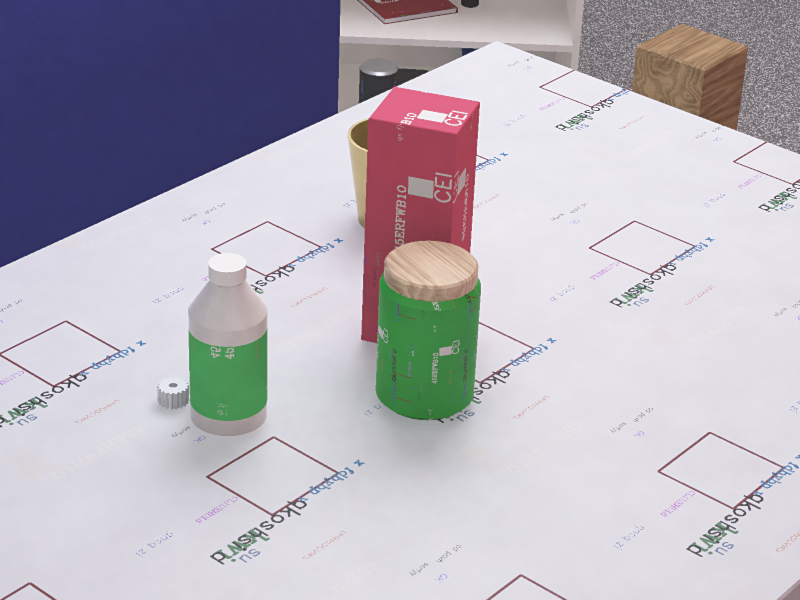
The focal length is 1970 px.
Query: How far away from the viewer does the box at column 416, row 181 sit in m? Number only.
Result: 1.63
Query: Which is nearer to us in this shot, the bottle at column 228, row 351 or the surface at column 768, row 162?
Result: bottle at column 228, row 351
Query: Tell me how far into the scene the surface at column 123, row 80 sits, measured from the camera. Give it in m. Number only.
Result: 2.22
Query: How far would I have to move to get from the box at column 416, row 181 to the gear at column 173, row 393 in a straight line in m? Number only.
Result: 0.27
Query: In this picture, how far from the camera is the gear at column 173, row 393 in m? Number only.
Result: 1.62
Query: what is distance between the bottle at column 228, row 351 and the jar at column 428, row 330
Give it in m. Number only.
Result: 0.16
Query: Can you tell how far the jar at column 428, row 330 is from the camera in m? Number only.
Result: 1.58
